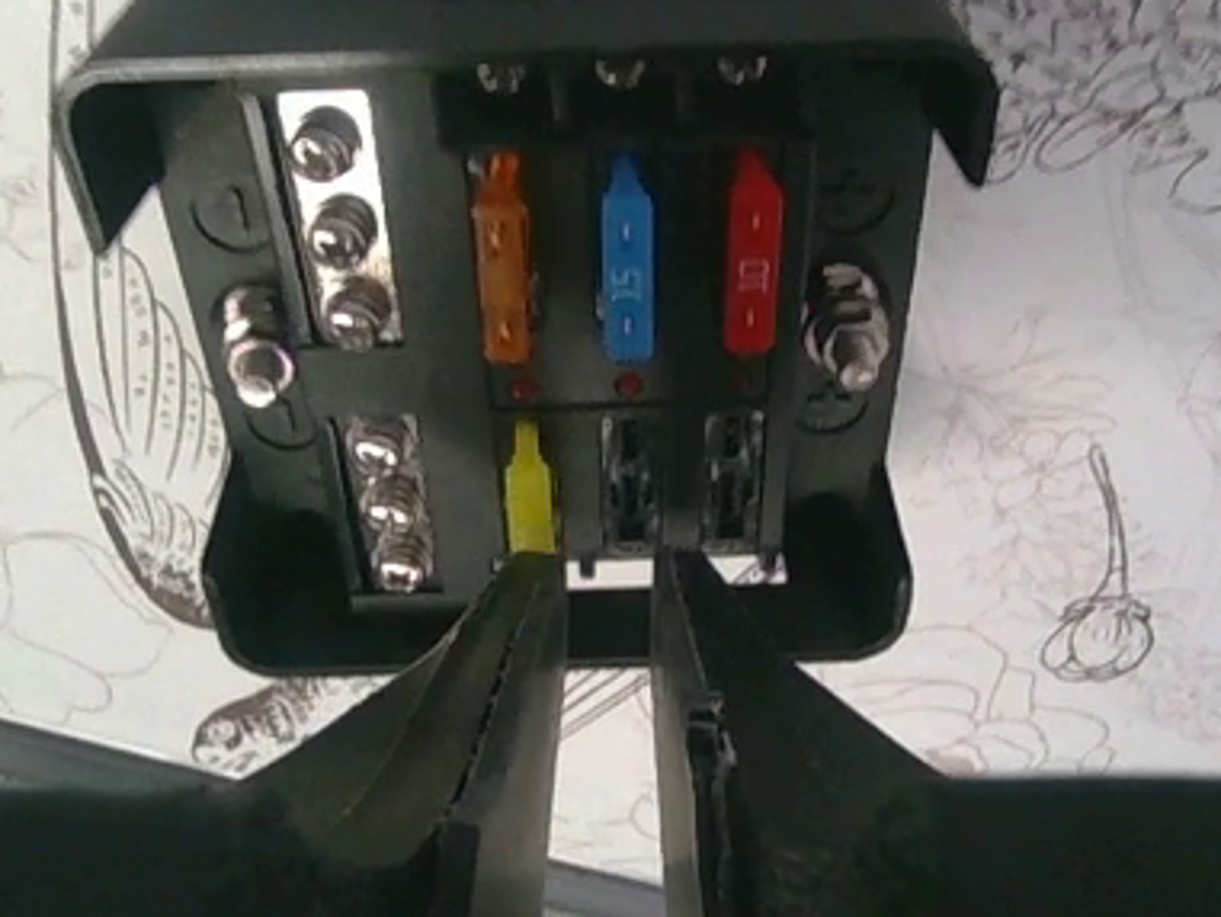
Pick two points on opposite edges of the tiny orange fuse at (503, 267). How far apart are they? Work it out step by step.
True size ≈ 2.3 cm
Edges: (496, 155), (509, 363)
Size in pixels = √((509 - 496)² + (363 - 155)²) = 208 px
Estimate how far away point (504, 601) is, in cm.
11.9
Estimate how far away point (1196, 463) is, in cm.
19.1
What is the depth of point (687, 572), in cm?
13.0
